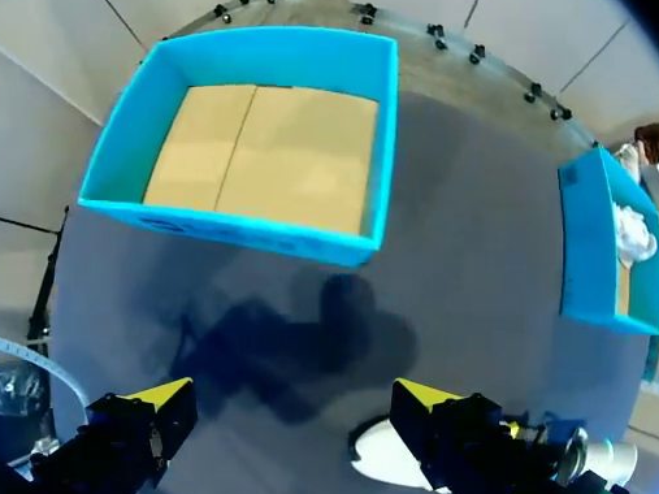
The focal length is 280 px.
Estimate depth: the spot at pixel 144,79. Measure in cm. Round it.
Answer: About 30cm.
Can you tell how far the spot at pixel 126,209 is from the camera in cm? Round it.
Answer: It's roughly 24cm from the lens.
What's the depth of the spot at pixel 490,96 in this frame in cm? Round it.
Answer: Estimated at 44cm.
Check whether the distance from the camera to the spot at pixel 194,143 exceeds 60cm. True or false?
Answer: False.
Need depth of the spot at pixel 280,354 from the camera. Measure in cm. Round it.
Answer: 35cm.
